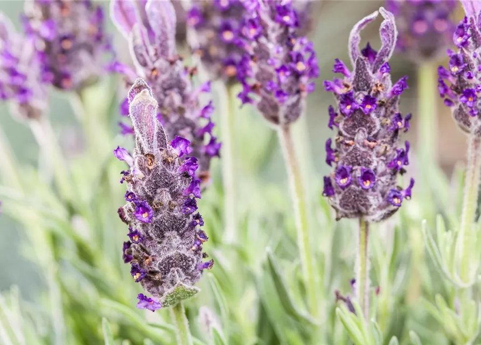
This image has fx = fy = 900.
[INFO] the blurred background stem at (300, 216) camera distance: 19.7 cm
